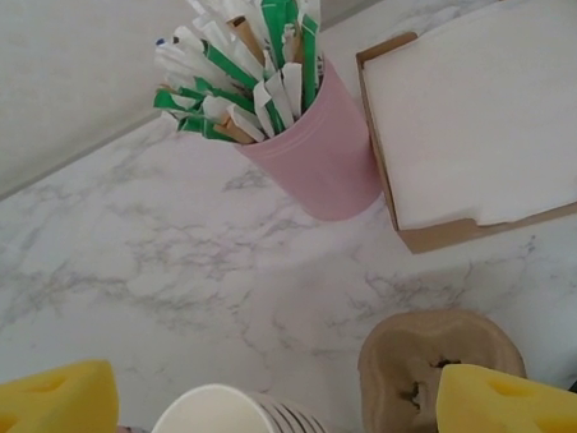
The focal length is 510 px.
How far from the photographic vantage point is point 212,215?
1.948 ft

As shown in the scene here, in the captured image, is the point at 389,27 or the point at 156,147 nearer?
the point at 389,27

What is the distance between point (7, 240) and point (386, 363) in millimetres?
656

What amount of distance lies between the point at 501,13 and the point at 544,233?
0.207 meters

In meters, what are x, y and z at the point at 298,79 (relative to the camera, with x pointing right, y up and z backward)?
(0.006, 0.092, -0.334)

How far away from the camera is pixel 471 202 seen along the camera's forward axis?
1.336 ft

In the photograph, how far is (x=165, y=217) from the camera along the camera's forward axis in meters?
0.630

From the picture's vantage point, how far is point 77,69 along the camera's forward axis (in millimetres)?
651

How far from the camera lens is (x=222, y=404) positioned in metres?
0.297

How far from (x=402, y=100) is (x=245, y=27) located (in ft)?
0.555

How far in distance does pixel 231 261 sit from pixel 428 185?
232 mm

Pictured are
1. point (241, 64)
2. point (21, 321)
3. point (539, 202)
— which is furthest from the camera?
point (21, 321)

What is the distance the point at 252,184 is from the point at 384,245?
0.596 ft

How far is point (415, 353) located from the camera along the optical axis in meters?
0.375

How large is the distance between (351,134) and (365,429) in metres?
0.231

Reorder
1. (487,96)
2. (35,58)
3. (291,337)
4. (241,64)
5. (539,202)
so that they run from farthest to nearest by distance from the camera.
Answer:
1. (35,58)
2. (291,337)
3. (487,96)
4. (539,202)
5. (241,64)

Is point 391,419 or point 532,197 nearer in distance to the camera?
point 391,419

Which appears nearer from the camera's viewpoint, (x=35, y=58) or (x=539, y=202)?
(x=539, y=202)

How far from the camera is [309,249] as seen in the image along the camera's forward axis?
51.4 cm

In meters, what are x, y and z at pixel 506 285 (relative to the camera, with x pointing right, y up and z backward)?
(0.176, -0.056, -0.415)

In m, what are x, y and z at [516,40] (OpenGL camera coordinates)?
(0.202, 0.157, -0.444)

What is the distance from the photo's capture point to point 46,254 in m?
0.712

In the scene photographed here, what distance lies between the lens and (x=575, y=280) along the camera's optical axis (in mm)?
394
